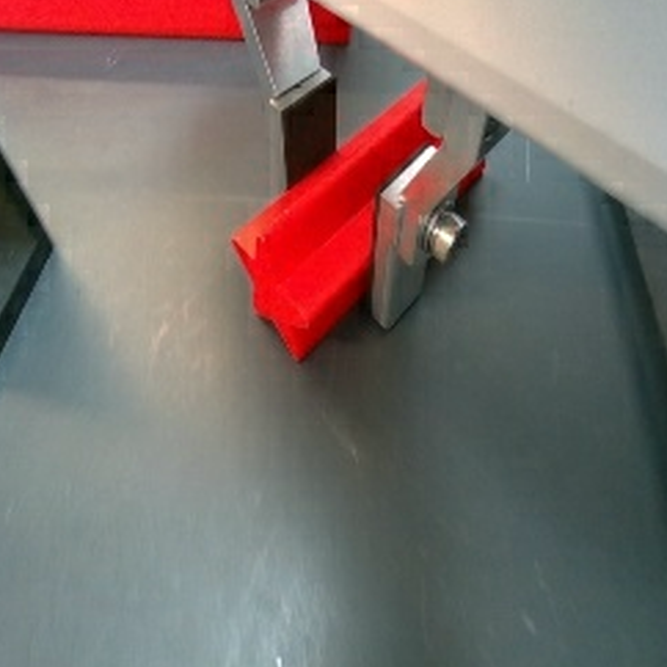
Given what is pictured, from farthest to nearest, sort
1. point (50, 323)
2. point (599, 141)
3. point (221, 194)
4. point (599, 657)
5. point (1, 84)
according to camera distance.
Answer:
point (1, 84), point (221, 194), point (50, 323), point (599, 657), point (599, 141)

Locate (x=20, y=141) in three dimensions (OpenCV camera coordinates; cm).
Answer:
(-14.2, -6.5, 19.2)

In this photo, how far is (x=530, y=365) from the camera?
0.133 metres

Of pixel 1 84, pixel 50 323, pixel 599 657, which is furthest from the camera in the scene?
pixel 1 84

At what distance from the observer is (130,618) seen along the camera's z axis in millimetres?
103

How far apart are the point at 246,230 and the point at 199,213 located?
0.038 meters

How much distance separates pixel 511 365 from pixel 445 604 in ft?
0.193

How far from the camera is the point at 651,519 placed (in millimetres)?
111

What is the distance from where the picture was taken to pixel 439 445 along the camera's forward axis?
0.400ft

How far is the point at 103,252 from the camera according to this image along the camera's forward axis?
6.27 inches

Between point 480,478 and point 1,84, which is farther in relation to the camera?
point 1,84

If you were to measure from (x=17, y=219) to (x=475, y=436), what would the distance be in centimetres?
16.1

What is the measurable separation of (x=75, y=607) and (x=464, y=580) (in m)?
0.096

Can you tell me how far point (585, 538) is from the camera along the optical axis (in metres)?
0.110

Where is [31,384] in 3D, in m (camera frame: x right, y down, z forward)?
(-0.096, 0.012, 0.134)

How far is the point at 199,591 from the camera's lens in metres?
0.106

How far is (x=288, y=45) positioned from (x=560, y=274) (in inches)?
4.25

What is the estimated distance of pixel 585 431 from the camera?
0.403 feet

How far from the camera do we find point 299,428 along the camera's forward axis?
0.411ft

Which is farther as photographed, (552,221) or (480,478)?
(552,221)

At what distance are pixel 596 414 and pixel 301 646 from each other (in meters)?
0.095

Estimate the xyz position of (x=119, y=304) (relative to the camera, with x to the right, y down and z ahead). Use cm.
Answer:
(-7.4, -0.8, 14.8)

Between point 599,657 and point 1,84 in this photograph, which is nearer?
point 599,657
